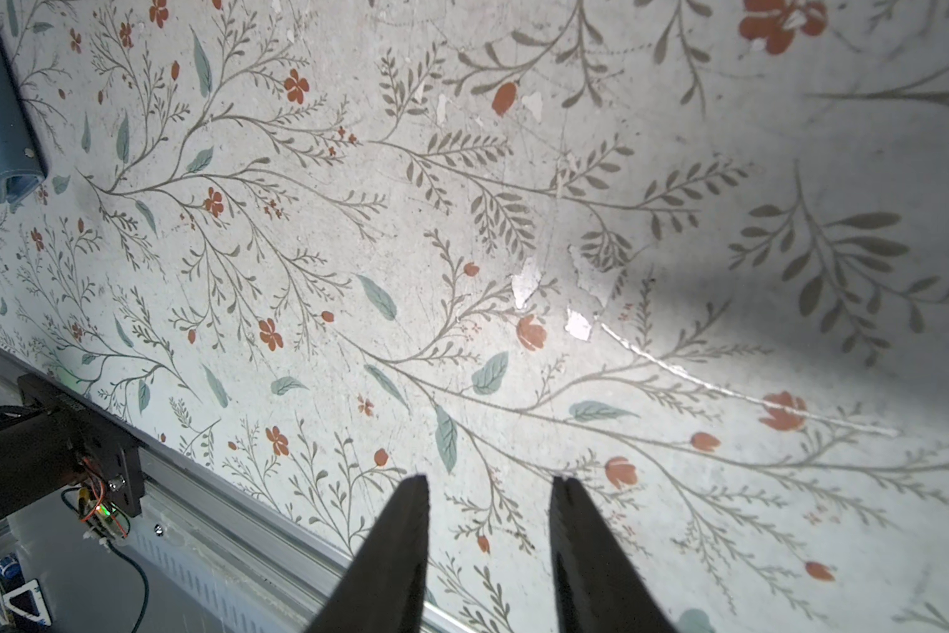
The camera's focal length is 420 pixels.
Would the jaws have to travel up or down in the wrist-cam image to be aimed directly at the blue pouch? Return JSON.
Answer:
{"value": "up"}
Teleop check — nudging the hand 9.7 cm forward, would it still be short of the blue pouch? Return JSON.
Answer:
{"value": true}
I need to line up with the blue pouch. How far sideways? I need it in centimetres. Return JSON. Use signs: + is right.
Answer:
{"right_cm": -35.2}
